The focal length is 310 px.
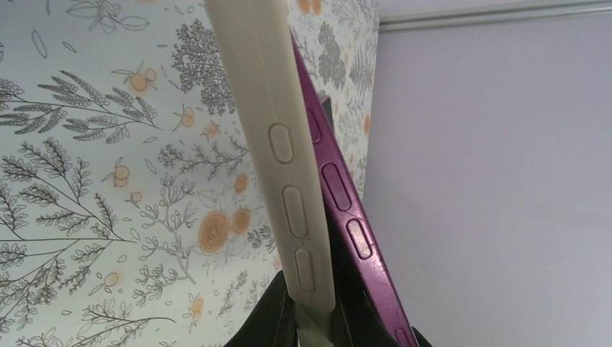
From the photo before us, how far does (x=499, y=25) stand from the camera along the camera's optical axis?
2.205 ft

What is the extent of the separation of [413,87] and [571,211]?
0.415 m

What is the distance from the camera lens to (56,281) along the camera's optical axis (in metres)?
0.173

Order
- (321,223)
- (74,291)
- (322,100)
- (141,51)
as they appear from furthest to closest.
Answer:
1. (322,100)
2. (141,51)
3. (74,291)
4. (321,223)

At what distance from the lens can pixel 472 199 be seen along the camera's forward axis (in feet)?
2.289

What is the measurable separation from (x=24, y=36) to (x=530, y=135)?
2.583 ft

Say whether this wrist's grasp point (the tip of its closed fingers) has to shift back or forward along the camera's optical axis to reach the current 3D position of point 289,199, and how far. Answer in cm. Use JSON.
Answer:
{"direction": "back", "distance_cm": 3.2}

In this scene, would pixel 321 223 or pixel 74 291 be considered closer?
pixel 321 223

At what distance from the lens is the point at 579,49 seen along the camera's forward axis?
61.5cm

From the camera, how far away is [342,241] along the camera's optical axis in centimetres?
7.1

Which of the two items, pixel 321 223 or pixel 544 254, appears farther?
pixel 544 254

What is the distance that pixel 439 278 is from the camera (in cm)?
72.6

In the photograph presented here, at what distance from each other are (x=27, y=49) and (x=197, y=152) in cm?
12.4

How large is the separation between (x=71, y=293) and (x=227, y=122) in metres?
0.172

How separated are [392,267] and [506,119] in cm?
42.4

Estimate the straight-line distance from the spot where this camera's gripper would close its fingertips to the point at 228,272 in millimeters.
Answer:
240

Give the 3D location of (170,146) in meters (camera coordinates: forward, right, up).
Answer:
(0.234, -0.103, 0.020)

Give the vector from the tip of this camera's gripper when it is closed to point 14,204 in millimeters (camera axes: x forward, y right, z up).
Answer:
(58, -147, 18)

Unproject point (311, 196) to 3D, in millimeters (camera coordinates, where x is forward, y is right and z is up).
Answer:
(63, 1, -5)

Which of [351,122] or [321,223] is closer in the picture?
[321,223]

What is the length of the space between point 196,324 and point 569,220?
0.719 m

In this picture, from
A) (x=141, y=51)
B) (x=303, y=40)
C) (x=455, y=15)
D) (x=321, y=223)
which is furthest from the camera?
(x=455, y=15)

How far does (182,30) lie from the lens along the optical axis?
0.764 feet

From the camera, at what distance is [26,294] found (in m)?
0.161

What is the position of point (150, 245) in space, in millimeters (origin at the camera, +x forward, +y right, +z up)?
(227, -114, -53)

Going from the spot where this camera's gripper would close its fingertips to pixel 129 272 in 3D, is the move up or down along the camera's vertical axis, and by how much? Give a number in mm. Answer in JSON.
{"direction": "down", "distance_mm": 34}

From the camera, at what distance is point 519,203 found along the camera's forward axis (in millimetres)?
660
